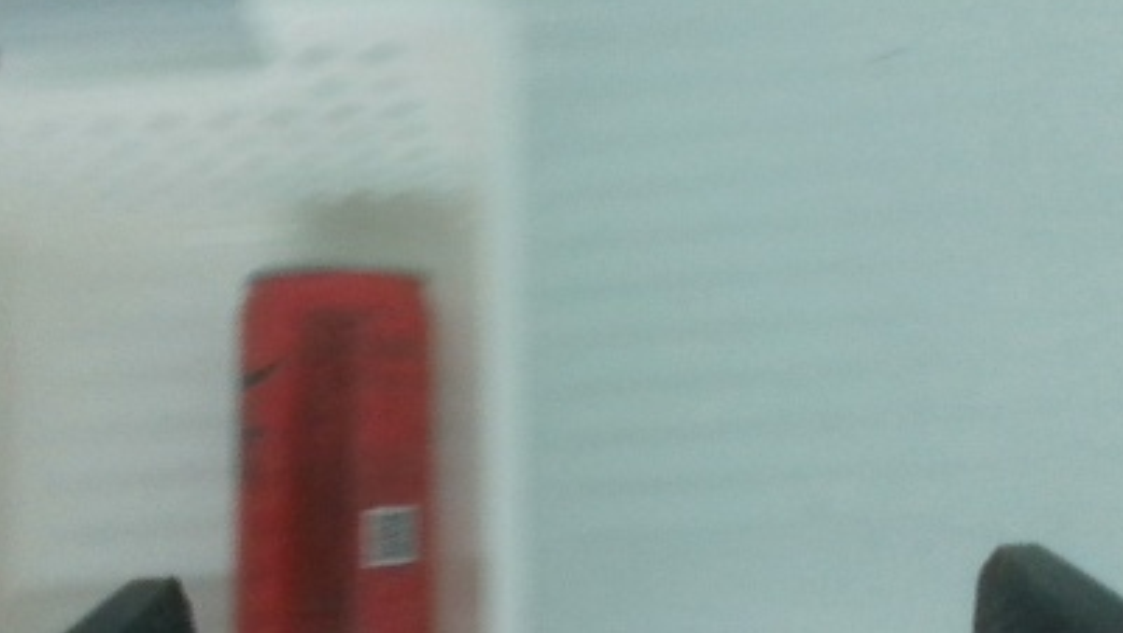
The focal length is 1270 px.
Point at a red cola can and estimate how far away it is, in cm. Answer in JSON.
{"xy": [340, 569], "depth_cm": 30.7}
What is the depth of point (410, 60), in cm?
28.8
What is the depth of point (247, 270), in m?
0.387
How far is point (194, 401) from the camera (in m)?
0.378
